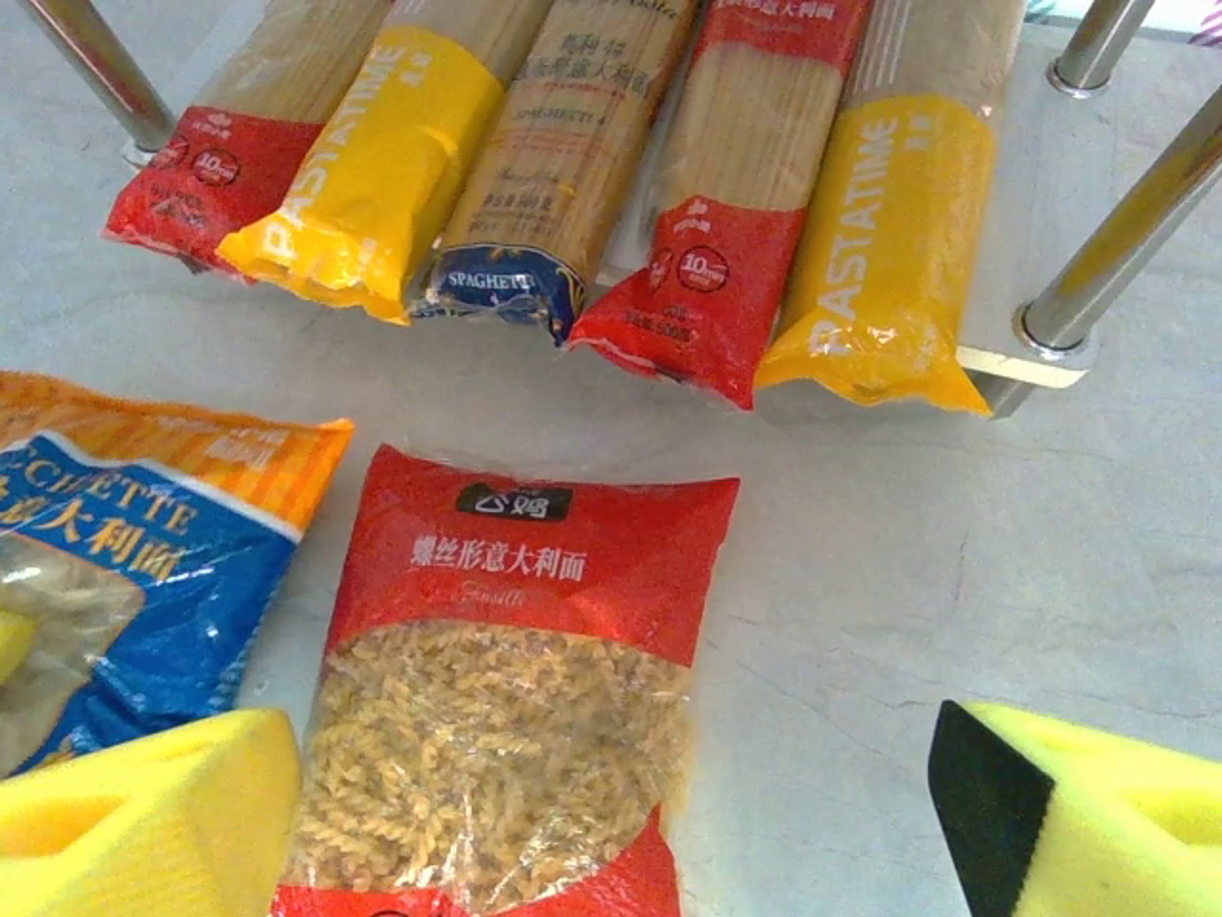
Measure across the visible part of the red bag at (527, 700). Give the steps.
Real size: about 15.7 cm
Opposite edges: (321, 671), (689, 723)
Apparent size = sqrt((689 - 321)^2 + (723 - 671)^2) = 372 px
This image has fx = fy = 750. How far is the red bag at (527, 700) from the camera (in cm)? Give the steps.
Distance = focal length * real size / apparent size = 750 * 15.7 / 372 = 31.7 cm
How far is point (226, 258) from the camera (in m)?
0.333
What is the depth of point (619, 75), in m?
0.362
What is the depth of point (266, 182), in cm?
35.3
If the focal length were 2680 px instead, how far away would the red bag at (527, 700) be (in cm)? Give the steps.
Distance = focal length * real size / apparent size = 2680 * 15.7 / 372 = 113.1 cm
